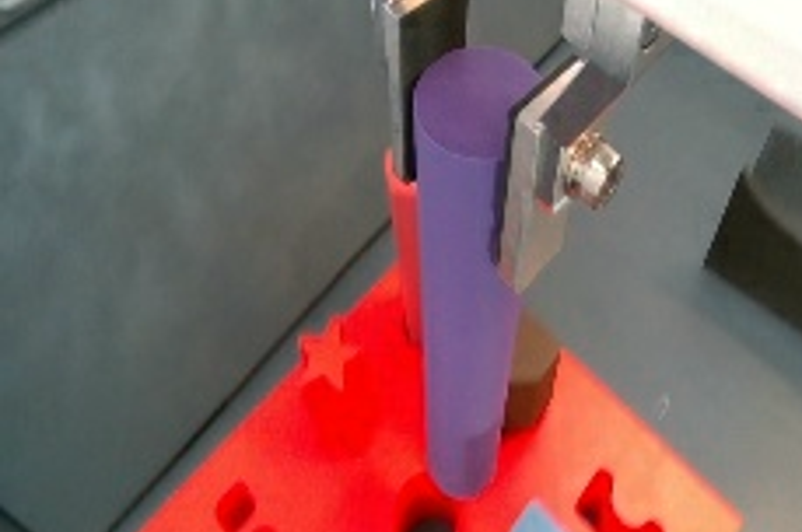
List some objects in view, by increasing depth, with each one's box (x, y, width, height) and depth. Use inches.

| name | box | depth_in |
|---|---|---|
| brown hexagonal block | [504, 312, 56, 118] | 10.8 |
| red star block | [301, 318, 56, 78] | 10.9 |

